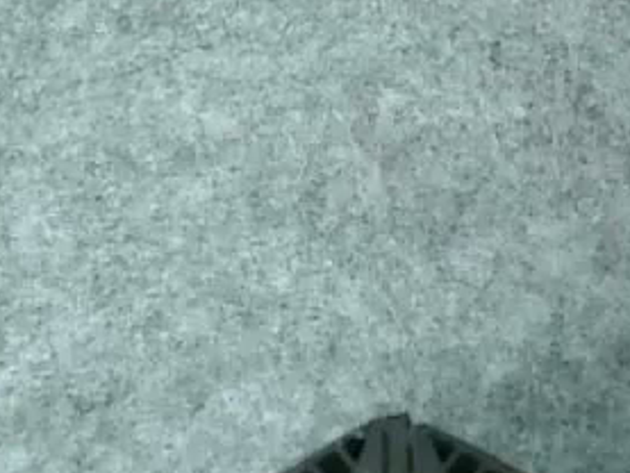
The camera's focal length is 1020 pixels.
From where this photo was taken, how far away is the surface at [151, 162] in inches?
Roughly 8.0 in.

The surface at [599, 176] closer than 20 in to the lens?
Yes.

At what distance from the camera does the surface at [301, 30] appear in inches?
Roughly 8.4 in.

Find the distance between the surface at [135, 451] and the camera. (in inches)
Roughly 7.0 in.

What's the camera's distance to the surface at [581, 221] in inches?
Roughly 7.3 in.

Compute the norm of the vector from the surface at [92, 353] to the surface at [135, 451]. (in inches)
Roughly 0.8 in.

